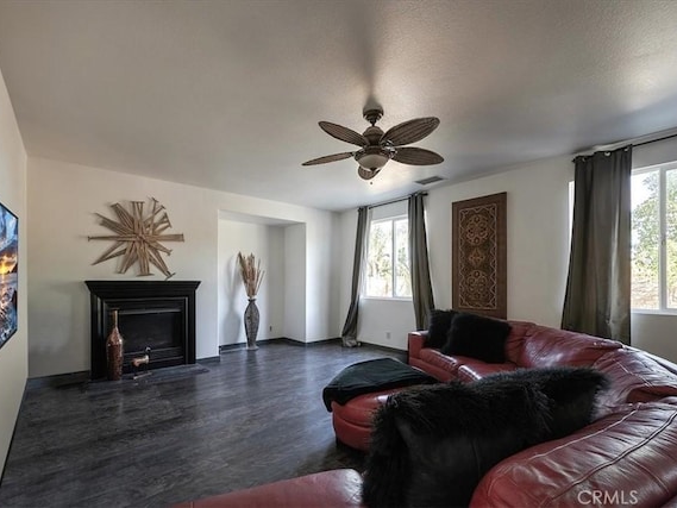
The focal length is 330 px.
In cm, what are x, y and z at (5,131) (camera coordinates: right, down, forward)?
(-248, -91, 236)

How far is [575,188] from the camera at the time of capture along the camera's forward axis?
3754mm

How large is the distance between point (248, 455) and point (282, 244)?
491 centimetres

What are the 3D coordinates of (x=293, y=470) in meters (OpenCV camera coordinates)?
(-0.31, 1.47, 2.23)

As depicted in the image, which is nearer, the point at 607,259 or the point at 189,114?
the point at 189,114

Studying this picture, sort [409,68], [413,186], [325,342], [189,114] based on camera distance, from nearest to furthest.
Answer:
[409,68] → [189,114] → [413,186] → [325,342]

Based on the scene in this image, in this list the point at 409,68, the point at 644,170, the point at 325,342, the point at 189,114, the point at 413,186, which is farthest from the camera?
the point at 325,342

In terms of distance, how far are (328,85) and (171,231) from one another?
11.5 feet

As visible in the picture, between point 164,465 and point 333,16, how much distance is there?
3026mm

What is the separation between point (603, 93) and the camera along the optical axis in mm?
2575

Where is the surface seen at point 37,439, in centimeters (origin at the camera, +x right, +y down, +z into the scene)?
(-242, 149, 256)

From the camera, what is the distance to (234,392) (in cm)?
375

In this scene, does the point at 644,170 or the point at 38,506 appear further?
the point at 644,170

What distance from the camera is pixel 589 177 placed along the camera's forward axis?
12.1 feet

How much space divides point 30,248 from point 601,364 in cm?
560

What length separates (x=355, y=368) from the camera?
119 inches

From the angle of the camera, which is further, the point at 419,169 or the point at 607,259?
the point at 419,169

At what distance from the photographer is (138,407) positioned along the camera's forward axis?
3.25 m

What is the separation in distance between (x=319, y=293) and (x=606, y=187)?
4.70 metres

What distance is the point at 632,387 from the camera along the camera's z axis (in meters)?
1.66

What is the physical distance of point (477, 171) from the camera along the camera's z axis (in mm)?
4500

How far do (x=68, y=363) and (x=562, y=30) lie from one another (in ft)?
18.4

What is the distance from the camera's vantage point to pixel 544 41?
1.98m
